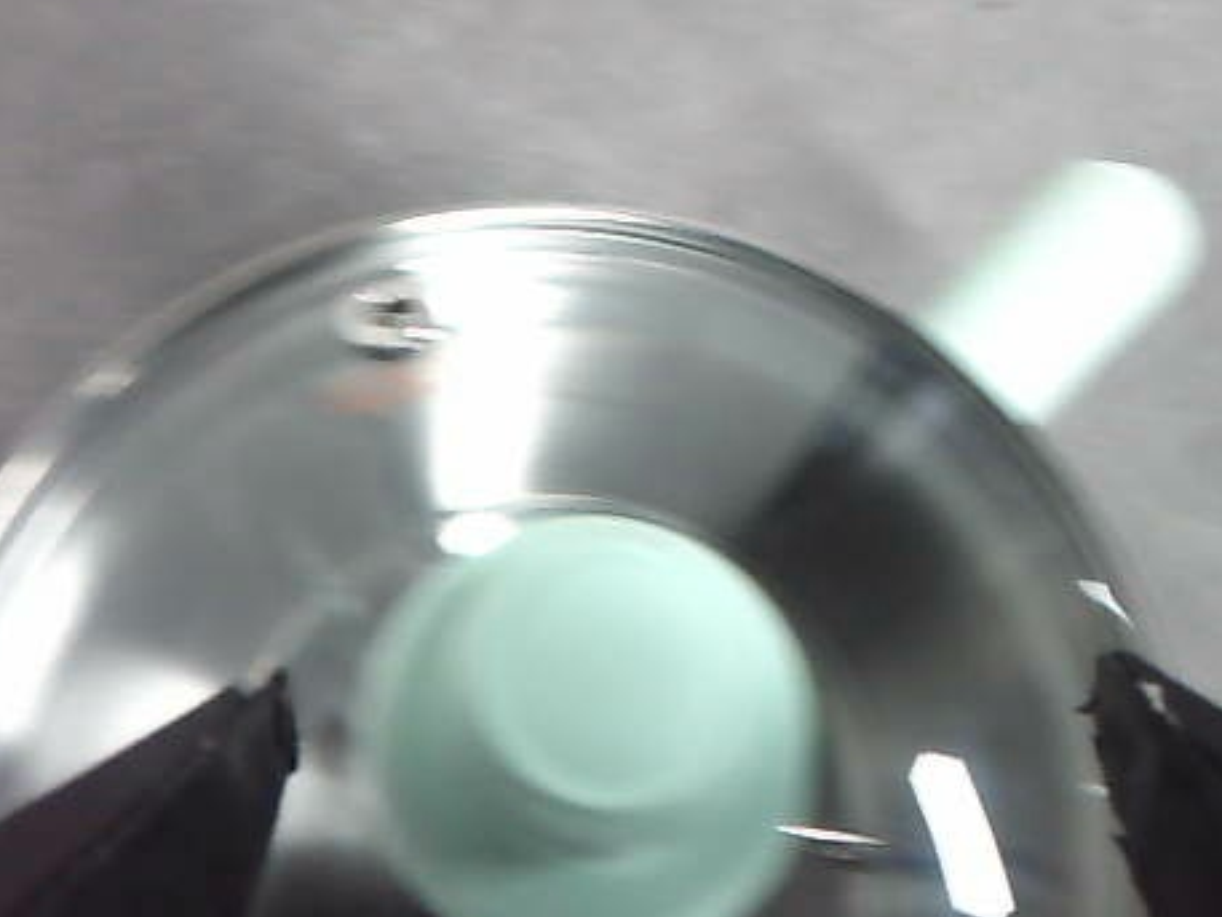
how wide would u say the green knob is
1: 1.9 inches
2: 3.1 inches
1
